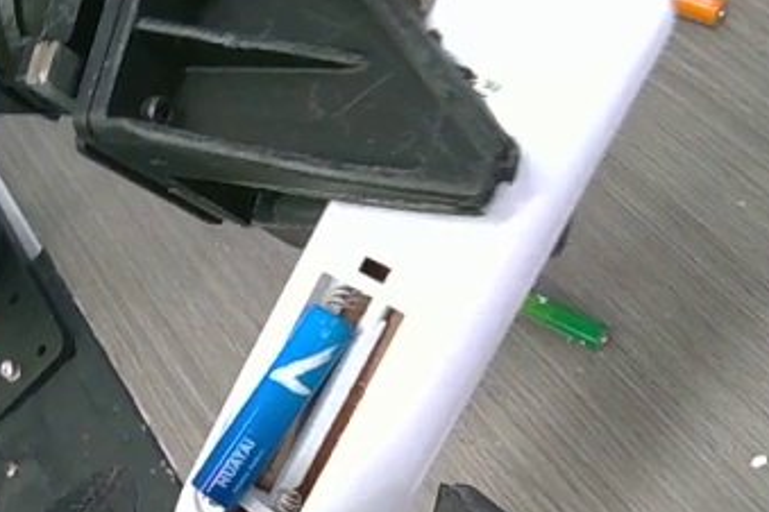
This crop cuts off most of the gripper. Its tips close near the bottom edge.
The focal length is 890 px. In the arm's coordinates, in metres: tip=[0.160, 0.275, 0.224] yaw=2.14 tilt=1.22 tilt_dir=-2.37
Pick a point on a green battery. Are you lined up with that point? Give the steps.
Green battery: at (561, 320)
Where the gripper would land if lowered straight down: (328, 508)
Error right in the picture: about 0.012 m
Error up in the picture: about 0.096 m
Picture right, in the arm's axes = (cos(yaw), sin(yaw)) = (cos(2.14), sin(2.14)) = (-0.539, 0.842)
Picture up, in the arm's axes = (-sin(yaw), cos(yaw)) = (-0.842, -0.539)
Move = error right * picture right + error up * picture up = 0.012 * (-0.539, 0.842) + 0.096 * (-0.842, -0.539) = (-0.087, -0.042) m
Goal = tip + move = (0.160, 0.275) + (-0.087, -0.042) = (0.073, 0.233) m
Distance to move = sqrt((-0.087)^2 + (-0.042)^2) = 0.097 m
Lined up (within 0.02 m)? 0.097 >= 0.02, so no
